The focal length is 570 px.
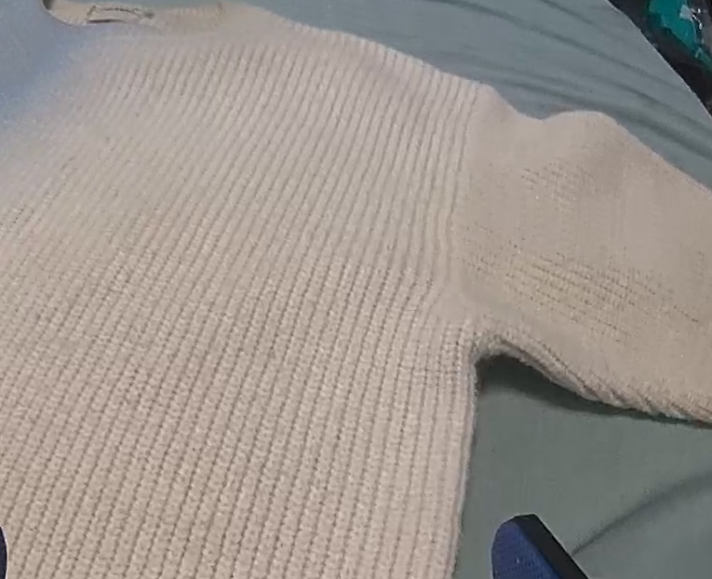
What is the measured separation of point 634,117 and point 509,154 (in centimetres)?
21.8

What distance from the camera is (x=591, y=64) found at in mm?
528

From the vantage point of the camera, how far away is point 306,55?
393 mm

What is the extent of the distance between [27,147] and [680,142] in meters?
0.547

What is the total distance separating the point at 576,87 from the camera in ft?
1.573

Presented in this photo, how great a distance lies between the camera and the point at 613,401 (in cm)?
25.9

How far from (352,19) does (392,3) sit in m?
0.068

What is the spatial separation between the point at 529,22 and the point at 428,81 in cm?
24.9

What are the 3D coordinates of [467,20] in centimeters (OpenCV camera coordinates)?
(12.1, -27.0, 52.0)

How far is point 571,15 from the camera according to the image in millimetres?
610

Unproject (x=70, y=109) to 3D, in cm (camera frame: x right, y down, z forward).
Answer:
(-17.8, -12.2, 32.3)

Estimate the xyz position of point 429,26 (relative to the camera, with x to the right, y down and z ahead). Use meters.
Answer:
(0.076, -0.244, 0.489)

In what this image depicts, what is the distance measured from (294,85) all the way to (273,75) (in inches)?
0.69

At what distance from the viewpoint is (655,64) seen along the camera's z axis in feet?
1.933

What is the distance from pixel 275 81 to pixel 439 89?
4.63 inches

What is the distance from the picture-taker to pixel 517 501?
0.222 metres

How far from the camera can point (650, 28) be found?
916 millimetres

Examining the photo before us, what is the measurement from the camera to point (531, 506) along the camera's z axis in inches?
8.74
